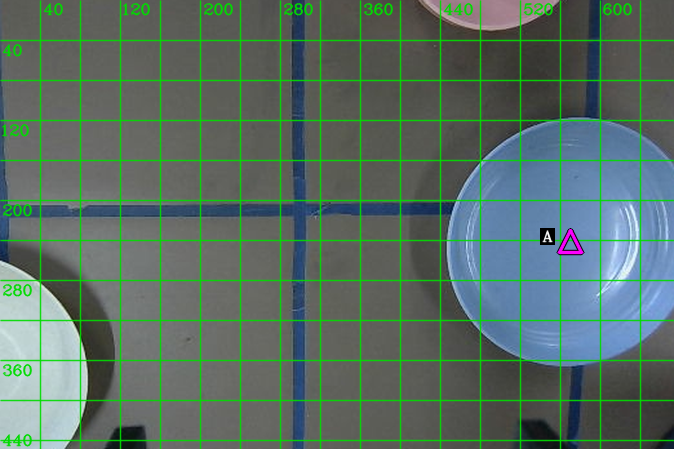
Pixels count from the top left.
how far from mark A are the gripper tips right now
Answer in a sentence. Measured from the fingertips, mark A is 40.9 centimetres away.
